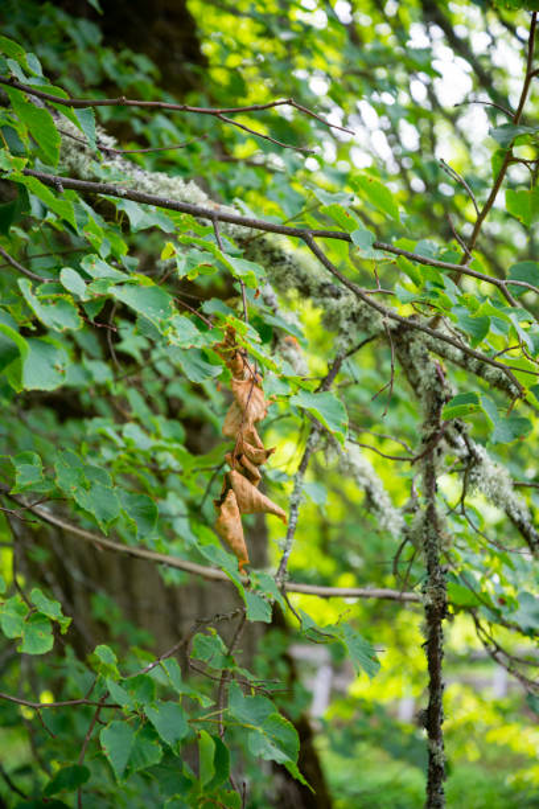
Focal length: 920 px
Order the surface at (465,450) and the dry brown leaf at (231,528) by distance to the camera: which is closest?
The dry brown leaf at (231,528).
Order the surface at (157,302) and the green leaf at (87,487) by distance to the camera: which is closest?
The surface at (157,302).
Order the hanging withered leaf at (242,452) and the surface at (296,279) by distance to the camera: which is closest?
The hanging withered leaf at (242,452).
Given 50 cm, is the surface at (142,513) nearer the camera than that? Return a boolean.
False
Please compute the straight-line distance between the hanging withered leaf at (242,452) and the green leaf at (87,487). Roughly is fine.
16 cm.
